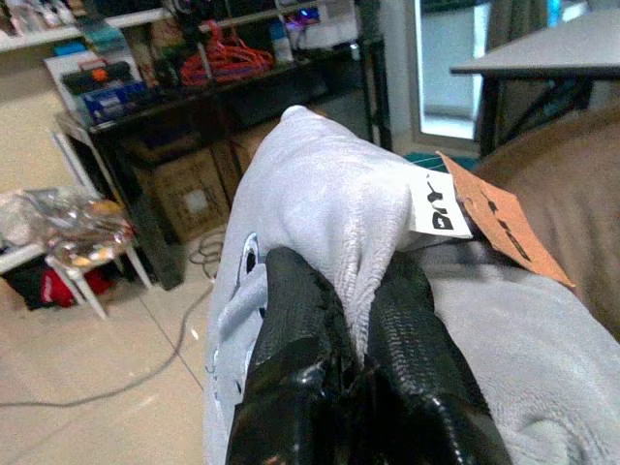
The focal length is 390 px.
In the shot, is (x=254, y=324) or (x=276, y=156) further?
(x=276, y=156)

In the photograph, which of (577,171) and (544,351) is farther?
(577,171)

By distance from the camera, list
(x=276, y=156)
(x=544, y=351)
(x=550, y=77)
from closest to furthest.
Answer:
(x=544, y=351)
(x=276, y=156)
(x=550, y=77)

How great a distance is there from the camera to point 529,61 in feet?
2.687

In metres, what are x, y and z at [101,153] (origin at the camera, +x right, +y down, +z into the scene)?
(-0.696, -0.254, 1.290)

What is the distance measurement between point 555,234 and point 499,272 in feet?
1.580

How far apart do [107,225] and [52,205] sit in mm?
229

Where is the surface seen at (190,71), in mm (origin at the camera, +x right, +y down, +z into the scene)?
(-429, -562, 1380)

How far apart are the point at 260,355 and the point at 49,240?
1.587 meters

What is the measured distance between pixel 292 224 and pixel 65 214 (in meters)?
1.465

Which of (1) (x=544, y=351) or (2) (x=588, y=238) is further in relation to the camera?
(2) (x=588, y=238)

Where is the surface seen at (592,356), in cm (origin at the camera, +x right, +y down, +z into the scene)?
(6.4, 2.9, 8.9)

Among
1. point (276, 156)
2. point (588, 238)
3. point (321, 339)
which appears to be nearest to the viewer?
point (321, 339)

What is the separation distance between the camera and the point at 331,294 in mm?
72

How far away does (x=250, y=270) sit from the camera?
0.132 meters

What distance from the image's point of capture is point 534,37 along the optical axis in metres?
0.992

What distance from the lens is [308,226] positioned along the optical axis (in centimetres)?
9.0

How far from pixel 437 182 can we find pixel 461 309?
0.131ft

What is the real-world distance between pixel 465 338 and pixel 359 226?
3.9cm

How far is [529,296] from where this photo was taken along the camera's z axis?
10.6 cm

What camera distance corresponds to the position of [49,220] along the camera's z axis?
4.304 ft

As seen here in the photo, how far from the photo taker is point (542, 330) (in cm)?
9.3

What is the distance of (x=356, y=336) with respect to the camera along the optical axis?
68 millimetres
